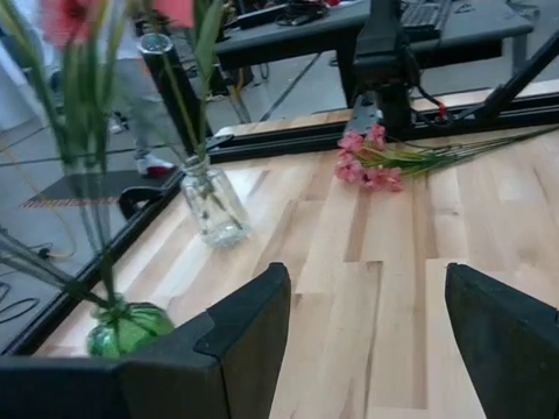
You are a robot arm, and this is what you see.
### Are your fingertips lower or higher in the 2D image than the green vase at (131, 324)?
higher

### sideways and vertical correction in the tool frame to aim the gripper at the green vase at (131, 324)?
left by 18.5 cm, then down by 14.2 cm

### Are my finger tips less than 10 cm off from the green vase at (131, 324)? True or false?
false

